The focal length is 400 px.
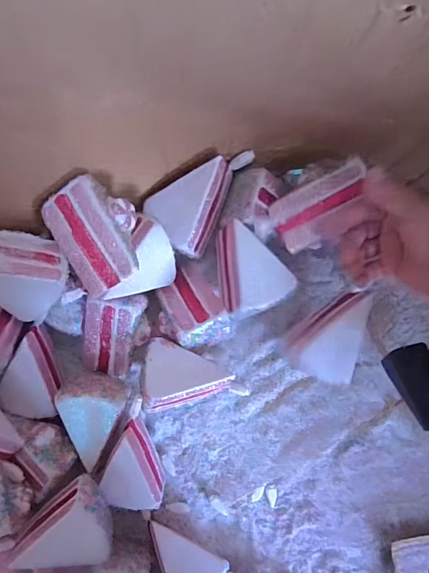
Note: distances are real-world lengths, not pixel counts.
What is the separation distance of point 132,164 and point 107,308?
131 millimetres

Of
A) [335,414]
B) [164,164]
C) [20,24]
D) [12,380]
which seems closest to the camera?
[20,24]

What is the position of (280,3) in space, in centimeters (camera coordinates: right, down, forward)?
(3.2, -15.2, 27.3)

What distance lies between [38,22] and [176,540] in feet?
1.373

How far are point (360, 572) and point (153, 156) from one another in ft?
1.675

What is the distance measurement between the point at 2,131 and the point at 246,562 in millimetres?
485

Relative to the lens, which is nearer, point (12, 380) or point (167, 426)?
point (12, 380)

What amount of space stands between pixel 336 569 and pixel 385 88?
48.4cm

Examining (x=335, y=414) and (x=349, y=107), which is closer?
(x=349, y=107)

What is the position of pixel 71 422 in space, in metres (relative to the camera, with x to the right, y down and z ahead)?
(-0.141, 0.135, 0.354)

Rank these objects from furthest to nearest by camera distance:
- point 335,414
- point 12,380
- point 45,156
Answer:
point 335,414 > point 12,380 > point 45,156

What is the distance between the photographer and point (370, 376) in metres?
0.467

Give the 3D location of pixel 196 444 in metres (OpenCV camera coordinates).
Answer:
(-0.022, 0.184, 0.425)

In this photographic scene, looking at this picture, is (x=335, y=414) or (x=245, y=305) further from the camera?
(x=335, y=414)

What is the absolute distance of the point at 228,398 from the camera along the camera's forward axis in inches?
17.15

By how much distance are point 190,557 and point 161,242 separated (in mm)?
316

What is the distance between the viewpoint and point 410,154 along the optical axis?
1.430 feet

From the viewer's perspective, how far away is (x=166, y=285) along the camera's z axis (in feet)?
1.343

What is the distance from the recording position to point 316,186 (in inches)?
16.56

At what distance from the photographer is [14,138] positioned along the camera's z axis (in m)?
0.289

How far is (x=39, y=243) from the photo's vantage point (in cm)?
34.2

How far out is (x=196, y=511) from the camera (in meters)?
0.415

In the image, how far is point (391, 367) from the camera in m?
0.369
